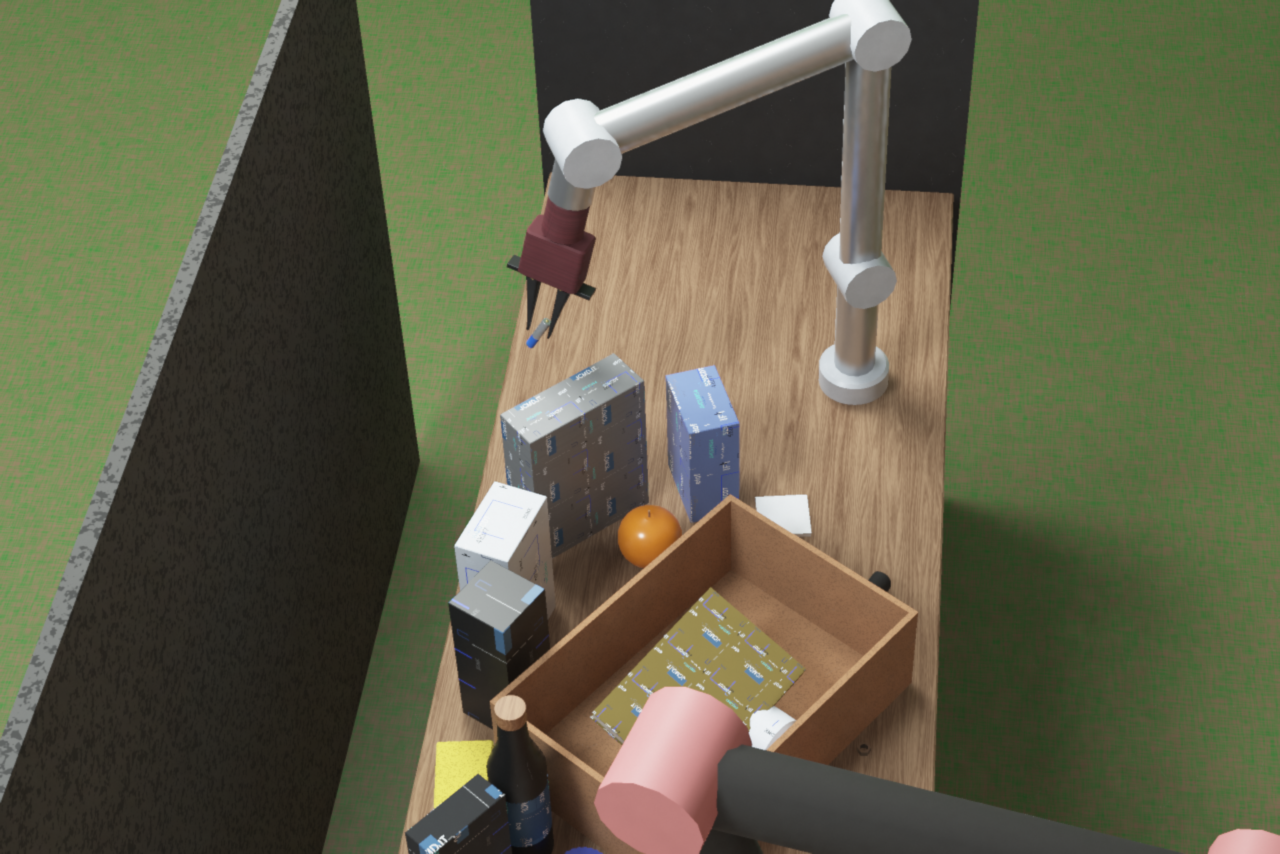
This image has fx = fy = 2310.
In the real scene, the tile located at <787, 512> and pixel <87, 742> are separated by 90 centimeters, point to point.
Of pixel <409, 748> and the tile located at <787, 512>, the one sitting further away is pixel <409, 748>.
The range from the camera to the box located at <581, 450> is 257 centimeters.
